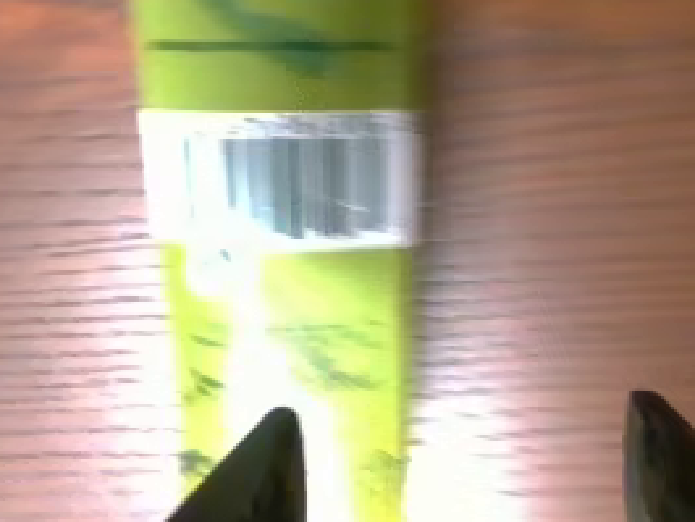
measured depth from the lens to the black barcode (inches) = 4.7
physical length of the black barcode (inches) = 1.5
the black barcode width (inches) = 0.8
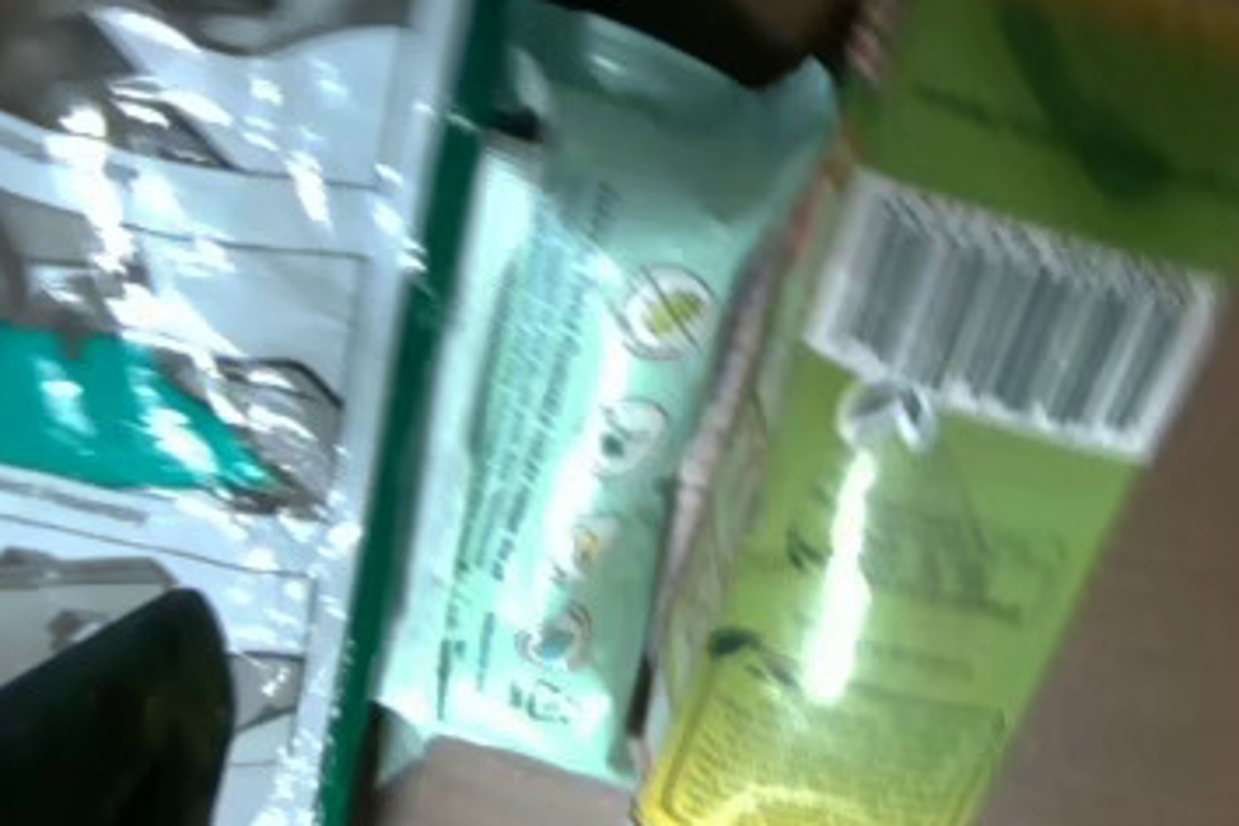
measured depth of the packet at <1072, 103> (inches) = 4.0
